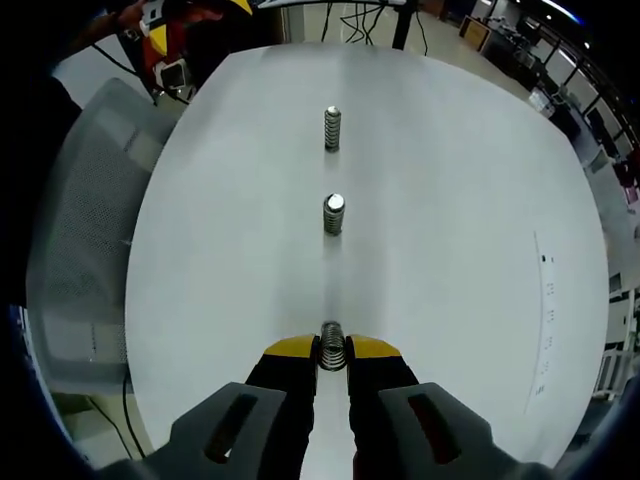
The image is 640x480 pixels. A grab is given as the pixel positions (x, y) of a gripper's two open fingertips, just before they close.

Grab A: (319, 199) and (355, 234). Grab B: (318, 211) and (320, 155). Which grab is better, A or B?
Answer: A

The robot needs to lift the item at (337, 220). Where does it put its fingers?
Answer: [[302, 215], [363, 224]]

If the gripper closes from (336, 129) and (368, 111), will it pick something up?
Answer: No

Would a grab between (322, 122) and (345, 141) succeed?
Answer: Yes

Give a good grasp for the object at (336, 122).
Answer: [[318, 139], [342, 125]]

